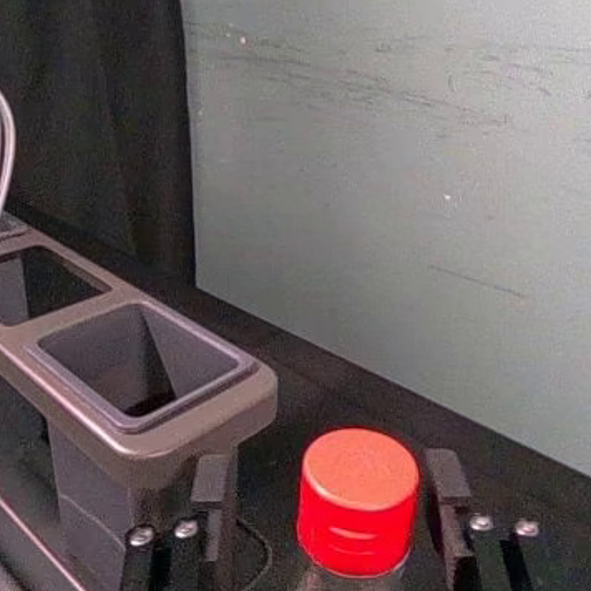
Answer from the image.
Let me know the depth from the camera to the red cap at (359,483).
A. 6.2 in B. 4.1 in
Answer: A
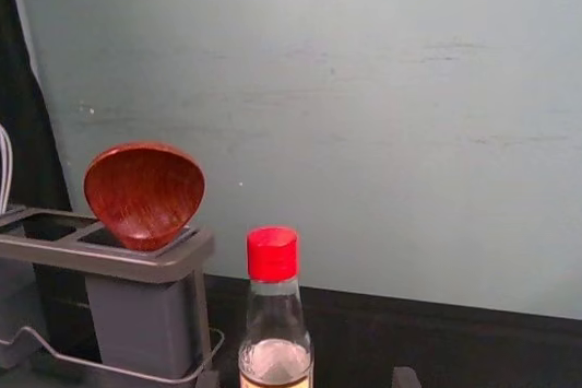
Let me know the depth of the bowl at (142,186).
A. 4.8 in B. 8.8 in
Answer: B
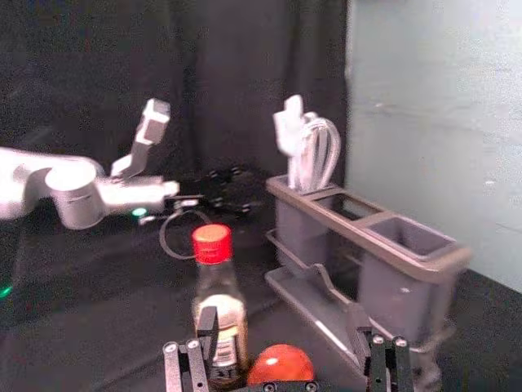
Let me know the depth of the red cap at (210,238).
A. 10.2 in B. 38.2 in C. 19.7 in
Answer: A
